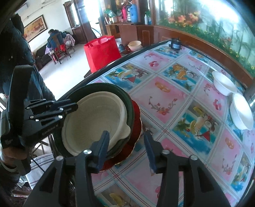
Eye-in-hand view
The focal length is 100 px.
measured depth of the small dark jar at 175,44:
0.398 metres
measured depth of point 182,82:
0.285 metres
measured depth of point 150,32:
1.076 metres
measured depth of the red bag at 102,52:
0.563 metres
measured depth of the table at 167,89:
0.276 metres
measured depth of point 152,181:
0.152 metres
